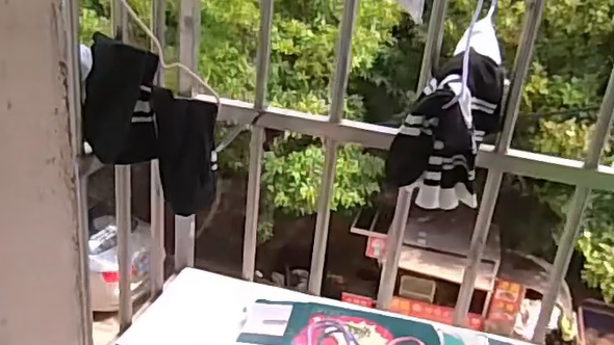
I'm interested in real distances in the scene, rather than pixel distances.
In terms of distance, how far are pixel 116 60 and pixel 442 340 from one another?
0.564 m

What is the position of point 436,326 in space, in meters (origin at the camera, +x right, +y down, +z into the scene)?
(0.183, 0.218, 0.879)

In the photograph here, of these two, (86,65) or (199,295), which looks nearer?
(86,65)

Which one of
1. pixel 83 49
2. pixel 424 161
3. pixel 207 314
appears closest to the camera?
pixel 83 49

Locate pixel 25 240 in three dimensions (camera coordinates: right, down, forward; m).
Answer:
(-0.187, 0.045, 0.411)

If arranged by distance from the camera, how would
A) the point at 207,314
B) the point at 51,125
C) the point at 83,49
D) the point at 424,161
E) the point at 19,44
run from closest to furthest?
the point at 19,44 < the point at 51,125 < the point at 83,49 < the point at 424,161 < the point at 207,314

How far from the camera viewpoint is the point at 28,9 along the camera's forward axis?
14.67 inches

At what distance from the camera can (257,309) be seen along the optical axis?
93.2 cm

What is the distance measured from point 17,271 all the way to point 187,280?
60.5 cm

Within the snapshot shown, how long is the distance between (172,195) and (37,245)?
1.101 feet

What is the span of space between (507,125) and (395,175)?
0.683ft

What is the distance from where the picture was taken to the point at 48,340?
452 mm

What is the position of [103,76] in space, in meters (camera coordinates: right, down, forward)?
(-0.224, -0.106, 0.688)

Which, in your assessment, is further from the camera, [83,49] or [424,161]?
[424,161]

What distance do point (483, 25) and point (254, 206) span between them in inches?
17.00

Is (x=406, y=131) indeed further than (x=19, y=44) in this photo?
Yes

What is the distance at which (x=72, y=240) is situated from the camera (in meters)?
0.463

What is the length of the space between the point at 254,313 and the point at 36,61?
613mm

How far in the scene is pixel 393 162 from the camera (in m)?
0.735

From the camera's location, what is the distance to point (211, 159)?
76.5 centimetres

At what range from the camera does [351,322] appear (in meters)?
0.888

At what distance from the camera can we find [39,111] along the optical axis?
0.398 meters

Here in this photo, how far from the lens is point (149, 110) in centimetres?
73.5
